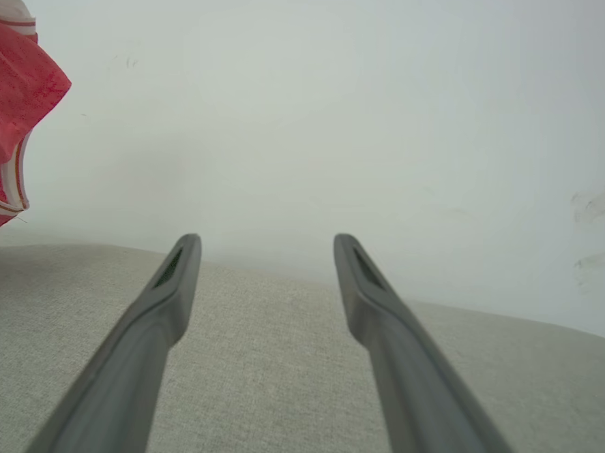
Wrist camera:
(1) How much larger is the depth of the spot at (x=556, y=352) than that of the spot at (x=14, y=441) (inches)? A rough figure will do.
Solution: 7 in
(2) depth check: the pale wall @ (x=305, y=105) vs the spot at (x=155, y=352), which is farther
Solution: the pale wall @ (x=305, y=105)
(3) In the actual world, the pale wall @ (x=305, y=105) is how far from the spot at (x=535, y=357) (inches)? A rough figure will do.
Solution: 16 in
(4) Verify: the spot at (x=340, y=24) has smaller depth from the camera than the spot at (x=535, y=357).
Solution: no
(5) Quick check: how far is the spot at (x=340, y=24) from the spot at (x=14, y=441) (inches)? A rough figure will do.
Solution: 22 in
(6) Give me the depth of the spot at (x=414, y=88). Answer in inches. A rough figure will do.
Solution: 19 in
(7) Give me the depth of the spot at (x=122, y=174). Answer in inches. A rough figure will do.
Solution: 23 in
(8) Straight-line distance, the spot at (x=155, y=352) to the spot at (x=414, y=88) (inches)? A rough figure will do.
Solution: 20 in
